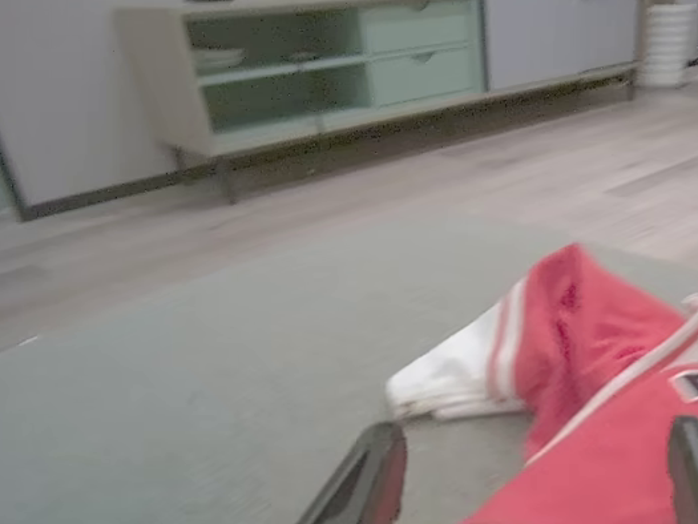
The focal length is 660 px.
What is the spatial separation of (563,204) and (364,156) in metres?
0.91

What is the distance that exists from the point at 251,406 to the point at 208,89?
6.424 feet

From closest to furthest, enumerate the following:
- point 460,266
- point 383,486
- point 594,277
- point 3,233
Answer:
point 383,486 → point 594,277 → point 460,266 → point 3,233

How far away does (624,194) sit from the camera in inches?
70.00

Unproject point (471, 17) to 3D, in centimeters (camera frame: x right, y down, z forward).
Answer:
(42.2, -82.5, 237.7)

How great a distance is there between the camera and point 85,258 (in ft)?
6.03

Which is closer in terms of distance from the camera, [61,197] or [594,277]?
[594,277]

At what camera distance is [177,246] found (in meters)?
1.83

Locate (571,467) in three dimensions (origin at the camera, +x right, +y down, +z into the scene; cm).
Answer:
(6.2, 5.9, 17.6)

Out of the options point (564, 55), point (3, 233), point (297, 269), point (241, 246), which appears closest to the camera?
point (297, 269)

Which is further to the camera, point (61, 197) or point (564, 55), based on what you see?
point (564, 55)

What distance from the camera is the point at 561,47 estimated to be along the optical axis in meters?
2.62

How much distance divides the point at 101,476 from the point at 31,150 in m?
2.03

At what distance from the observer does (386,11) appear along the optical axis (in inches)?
87.10

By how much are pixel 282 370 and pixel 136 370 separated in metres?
0.10

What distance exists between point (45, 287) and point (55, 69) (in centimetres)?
75.7

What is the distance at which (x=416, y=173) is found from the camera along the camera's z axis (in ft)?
7.19

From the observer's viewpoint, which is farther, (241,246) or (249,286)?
(241,246)

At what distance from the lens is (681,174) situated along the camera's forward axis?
1.88 m

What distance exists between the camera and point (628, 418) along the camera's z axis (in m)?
0.18

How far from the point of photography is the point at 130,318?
498 mm

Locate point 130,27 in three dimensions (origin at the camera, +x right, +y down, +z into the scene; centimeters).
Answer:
(-57.2, -62.8, 215.3)

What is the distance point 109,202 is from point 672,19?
2.50 meters
